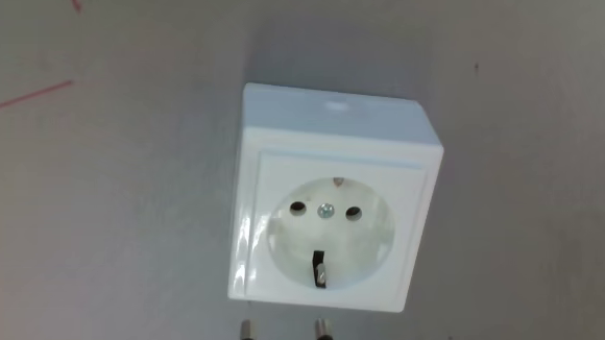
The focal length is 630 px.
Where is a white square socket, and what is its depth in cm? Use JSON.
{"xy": [337, 174], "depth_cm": 19.0}
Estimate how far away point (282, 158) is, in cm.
18.7
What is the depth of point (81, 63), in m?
0.228
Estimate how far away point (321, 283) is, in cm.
20.9
